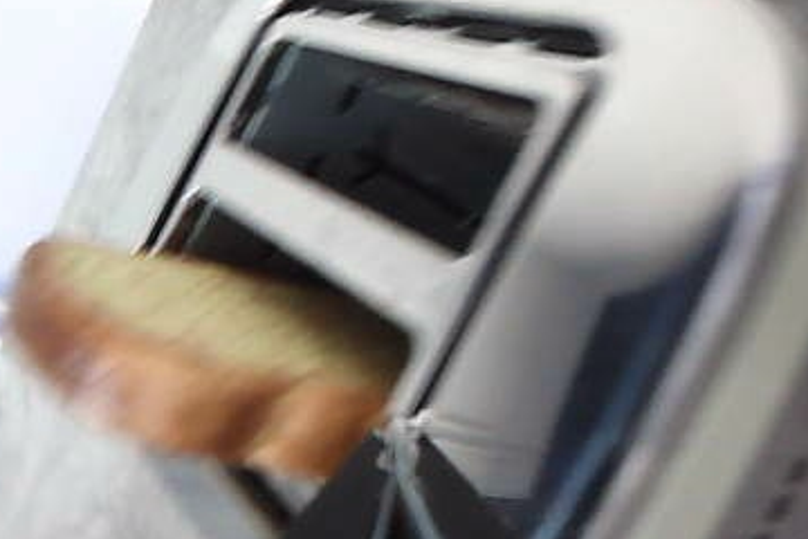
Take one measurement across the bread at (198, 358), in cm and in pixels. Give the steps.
Real span ≈ 8.9 cm
Endpoints: (9, 316), (384, 401)
Span in the image = √((384 − 9)² + (401 − 316)²) = 385 px
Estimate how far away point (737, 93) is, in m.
0.171
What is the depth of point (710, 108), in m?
0.173
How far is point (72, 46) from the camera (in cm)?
139.5
